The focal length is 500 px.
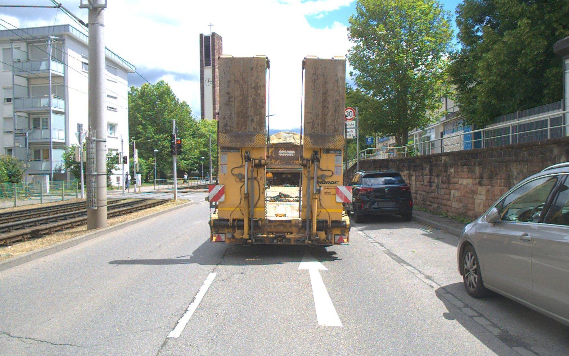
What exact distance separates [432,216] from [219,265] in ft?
28.9

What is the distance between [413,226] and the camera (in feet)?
46.3

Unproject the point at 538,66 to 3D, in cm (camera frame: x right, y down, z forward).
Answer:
(873, -365, 1706)

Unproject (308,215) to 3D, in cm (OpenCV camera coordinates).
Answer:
(43, 64, 893)

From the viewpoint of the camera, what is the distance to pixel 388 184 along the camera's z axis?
15.1m

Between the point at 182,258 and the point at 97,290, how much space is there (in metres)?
2.57

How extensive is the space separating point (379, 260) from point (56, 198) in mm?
23625

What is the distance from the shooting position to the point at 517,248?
5.14 meters

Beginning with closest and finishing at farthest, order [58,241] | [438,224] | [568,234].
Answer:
[568,234]
[58,241]
[438,224]

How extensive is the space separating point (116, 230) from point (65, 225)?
10.8 feet

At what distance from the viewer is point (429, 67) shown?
27.8m

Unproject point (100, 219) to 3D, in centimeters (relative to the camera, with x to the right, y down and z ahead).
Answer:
(-497, 107, 1364)

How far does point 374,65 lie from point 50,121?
32594 millimetres

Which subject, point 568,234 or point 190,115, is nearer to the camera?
point 568,234

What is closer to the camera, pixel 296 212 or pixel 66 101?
pixel 296 212

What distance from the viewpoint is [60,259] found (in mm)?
8805

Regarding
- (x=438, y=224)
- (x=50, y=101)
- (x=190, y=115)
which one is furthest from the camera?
(x=190, y=115)

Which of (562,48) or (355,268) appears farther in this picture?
(562,48)

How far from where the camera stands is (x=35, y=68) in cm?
4380

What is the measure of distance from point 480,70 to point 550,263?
15247 millimetres

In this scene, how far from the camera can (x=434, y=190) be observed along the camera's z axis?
16191 mm

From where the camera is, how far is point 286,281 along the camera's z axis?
23.9 feet

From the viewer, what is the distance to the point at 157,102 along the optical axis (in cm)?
6569
